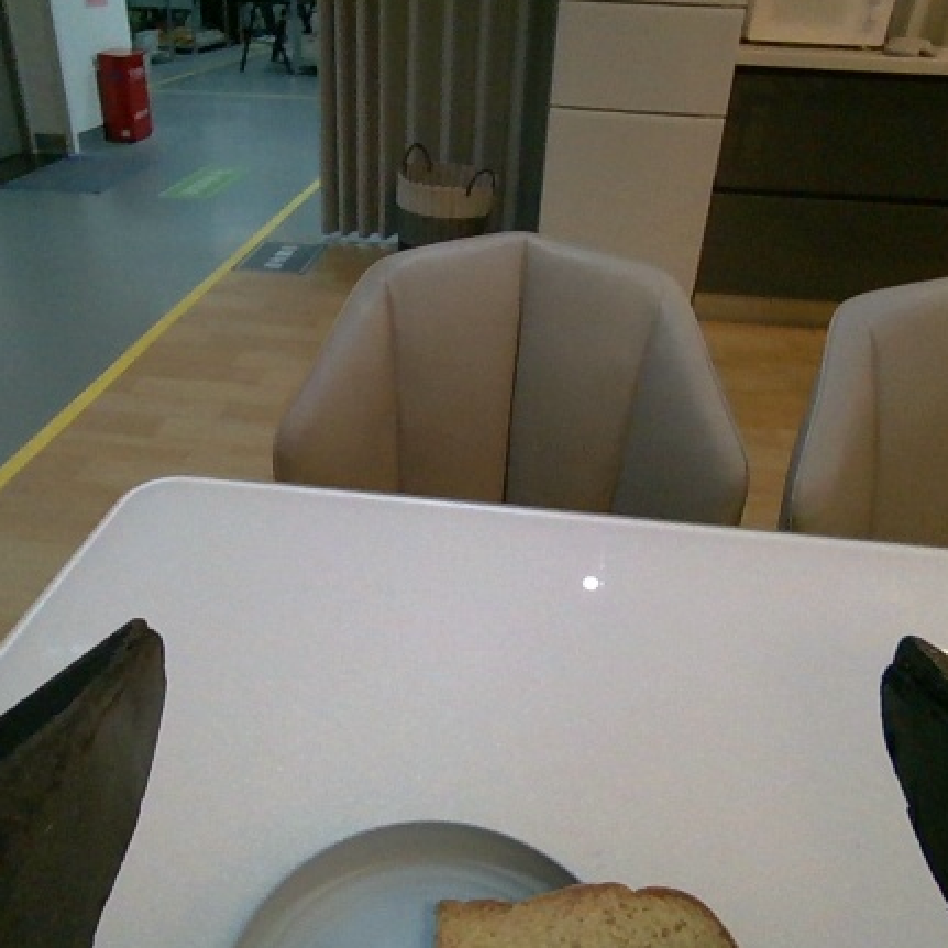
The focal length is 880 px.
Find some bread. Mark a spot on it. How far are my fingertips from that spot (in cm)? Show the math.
Where the fingertips would meet: pixel (515, 658), depth ~ 10.2 cm
Bread: pixel (588, 935), depth ~ 40.6 cm
Forward = object depth - fingertip depth = 40.6 - 10.2 = 30.4 cm
Right of the fingertips ~ 6.1 cm
Down from the fingertips ~ 19.4 cm
Straight-line distance = sqrt(forward**2 + right**2 + down**2) = sqrt(30.4**2 + 6.1**2 + 19.4**2) = 36.6 cm
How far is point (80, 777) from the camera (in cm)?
8.0
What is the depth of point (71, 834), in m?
0.080
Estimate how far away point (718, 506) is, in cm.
87.7
